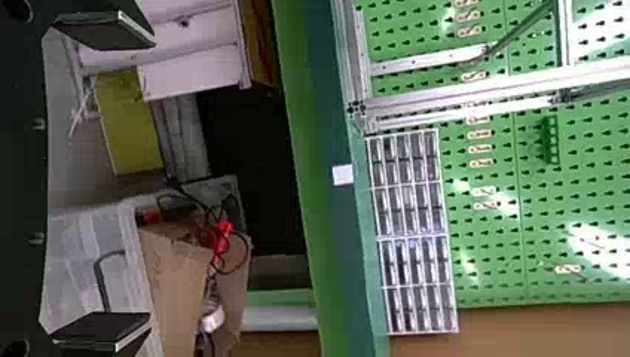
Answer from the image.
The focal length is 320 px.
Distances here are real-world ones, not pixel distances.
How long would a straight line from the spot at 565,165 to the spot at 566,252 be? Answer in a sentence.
It comes to 30.0 cm.
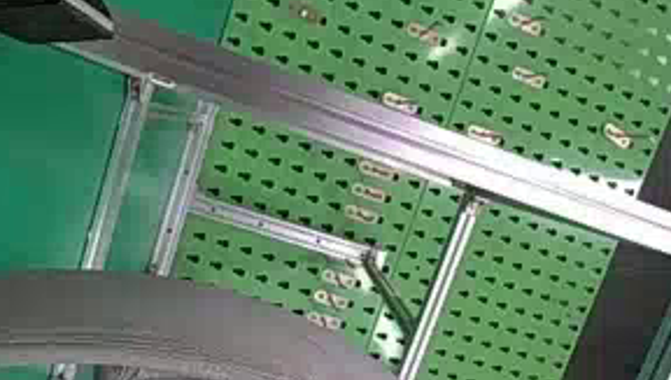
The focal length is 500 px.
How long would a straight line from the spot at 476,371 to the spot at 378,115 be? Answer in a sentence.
It comes to 108.3 cm.
